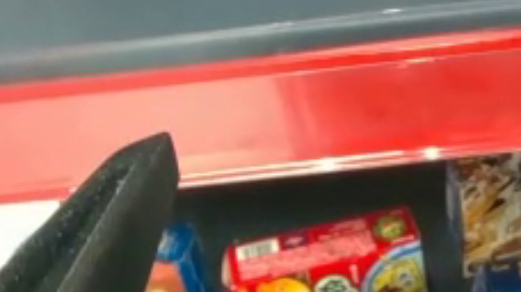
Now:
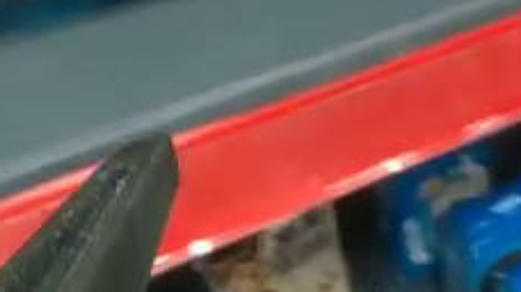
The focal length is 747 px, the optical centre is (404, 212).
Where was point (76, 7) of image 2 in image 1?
out of view
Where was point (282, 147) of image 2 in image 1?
out of view
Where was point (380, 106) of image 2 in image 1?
out of view
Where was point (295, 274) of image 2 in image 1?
out of view
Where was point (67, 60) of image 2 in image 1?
out of view
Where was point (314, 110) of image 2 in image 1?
out of view
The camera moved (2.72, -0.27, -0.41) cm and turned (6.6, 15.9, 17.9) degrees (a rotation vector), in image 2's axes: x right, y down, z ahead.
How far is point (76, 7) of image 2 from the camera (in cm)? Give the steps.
Same point in image 1: out of view, so can't triangulate
Estimated depth ≈ 29.4 cm
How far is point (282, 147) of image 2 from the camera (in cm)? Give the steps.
Same point in image 1: out of view, so can't triangulate
Estimated depth ≈ 26.6 cm
